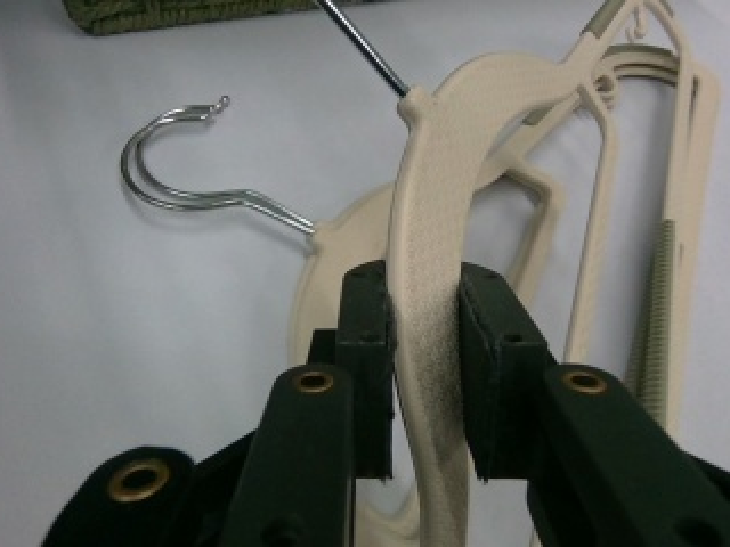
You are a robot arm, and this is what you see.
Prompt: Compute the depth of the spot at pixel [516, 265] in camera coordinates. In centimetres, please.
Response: 18.5 centimetres

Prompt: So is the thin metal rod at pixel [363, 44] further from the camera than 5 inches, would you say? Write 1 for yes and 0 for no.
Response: 1

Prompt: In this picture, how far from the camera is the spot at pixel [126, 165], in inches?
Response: 7.1 inches

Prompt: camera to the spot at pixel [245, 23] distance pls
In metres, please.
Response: 0.233 metres

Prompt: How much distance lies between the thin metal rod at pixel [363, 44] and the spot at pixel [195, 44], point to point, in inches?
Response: 3.0 inches

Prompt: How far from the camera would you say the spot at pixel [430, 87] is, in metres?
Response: 0.231 metres

